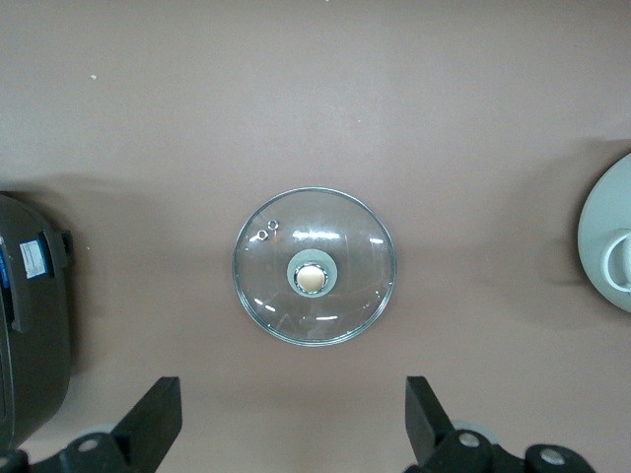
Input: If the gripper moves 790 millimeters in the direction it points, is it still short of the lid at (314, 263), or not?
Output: no
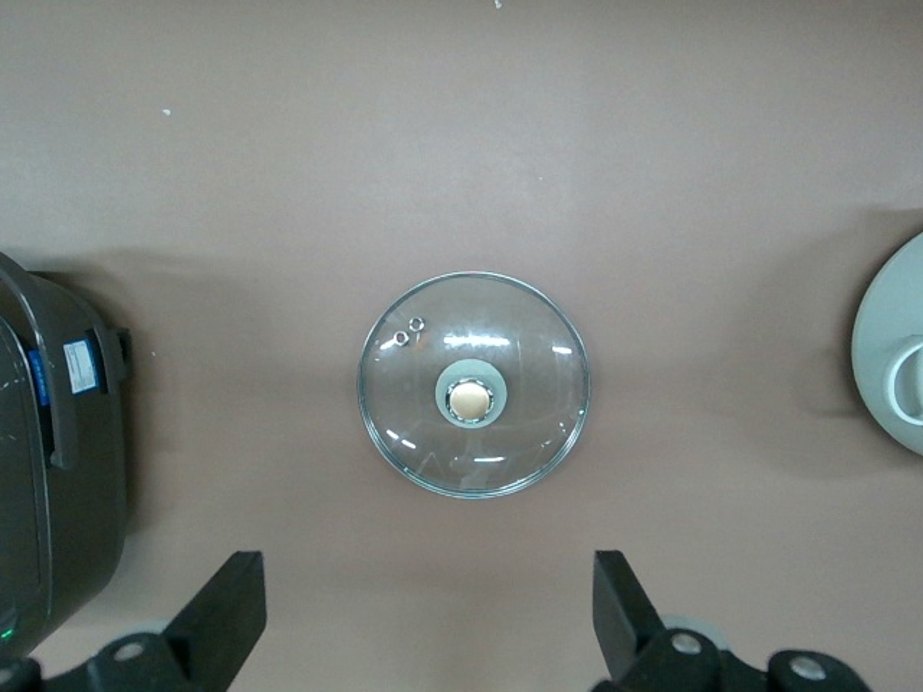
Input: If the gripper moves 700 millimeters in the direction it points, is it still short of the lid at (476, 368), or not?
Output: no
